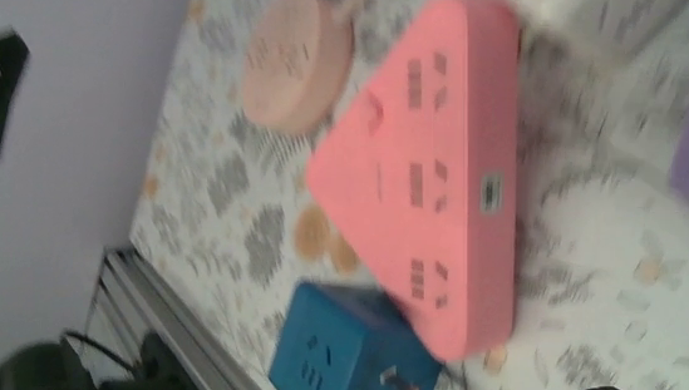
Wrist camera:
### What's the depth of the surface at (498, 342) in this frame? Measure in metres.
0.231

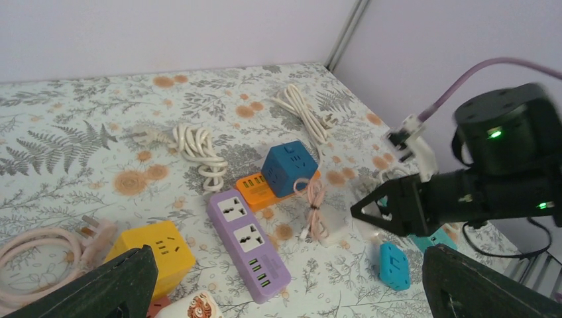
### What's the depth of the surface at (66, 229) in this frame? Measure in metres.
0.353

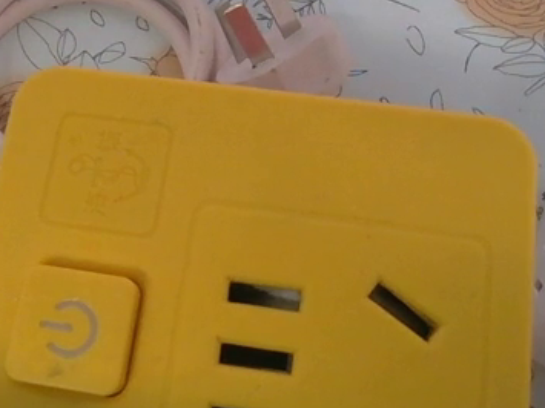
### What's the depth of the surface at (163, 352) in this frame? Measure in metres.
0.066

